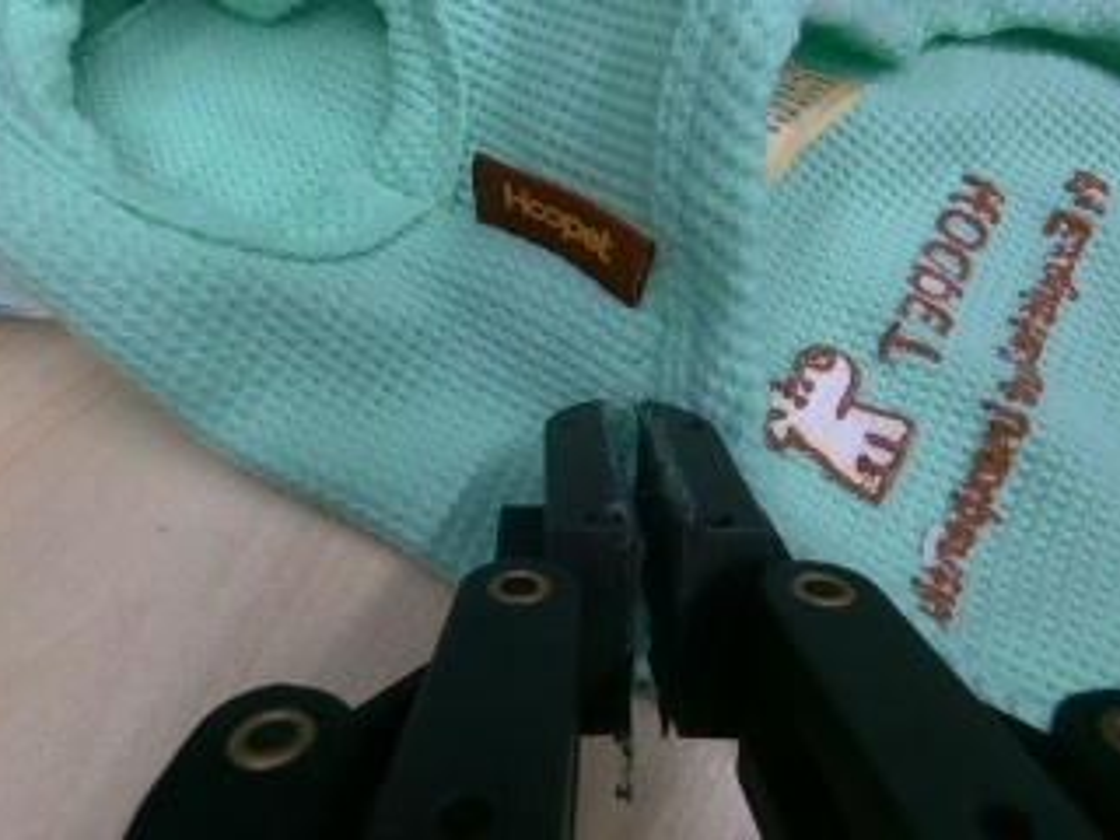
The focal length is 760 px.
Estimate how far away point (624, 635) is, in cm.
7.3
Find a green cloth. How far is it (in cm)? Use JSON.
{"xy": [197, 162], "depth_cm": 10.5}
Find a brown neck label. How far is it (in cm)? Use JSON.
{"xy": [533, 208], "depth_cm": 10.1}
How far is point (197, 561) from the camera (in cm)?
10.7
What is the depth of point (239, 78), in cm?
11.3
